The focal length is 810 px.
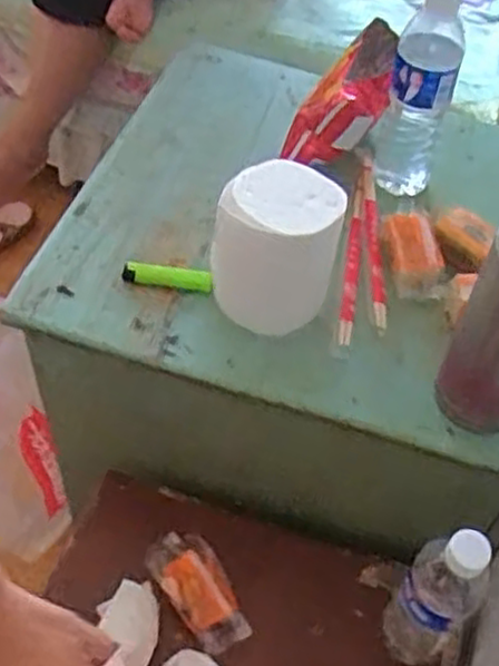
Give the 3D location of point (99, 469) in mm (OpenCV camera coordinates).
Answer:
(-162, 149, 914)

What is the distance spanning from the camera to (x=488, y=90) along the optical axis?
1286mm

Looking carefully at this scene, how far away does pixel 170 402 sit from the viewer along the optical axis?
0.77 metres

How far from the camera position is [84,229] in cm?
79.3

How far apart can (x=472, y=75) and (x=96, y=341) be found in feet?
2.89

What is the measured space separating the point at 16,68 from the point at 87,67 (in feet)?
0.57

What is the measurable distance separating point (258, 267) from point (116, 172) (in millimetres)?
210

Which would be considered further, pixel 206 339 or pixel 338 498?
pixel 338 498

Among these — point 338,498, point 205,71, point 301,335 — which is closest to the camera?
point 301,335

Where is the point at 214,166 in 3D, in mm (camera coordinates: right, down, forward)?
(-38, -182, 888)

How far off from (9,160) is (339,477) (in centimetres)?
119.3

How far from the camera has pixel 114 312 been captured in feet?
2.43

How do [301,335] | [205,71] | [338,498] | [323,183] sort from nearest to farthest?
[323,183] < [301,335] < [338,498] < [205,71]

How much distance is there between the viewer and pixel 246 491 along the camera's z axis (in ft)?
2.85

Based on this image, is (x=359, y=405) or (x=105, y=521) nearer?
(x=359, y=405)

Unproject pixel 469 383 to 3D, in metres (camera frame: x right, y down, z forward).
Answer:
(0.184, 0.043, 0.670)

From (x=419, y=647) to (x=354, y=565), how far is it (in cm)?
10.0

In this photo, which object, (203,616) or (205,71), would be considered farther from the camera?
(205,71)

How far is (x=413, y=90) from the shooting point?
2.428 ft

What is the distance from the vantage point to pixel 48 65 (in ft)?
4.98

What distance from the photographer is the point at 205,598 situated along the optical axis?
77.1 centimetres

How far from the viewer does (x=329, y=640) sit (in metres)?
0.80

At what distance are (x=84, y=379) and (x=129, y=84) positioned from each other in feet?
2.72
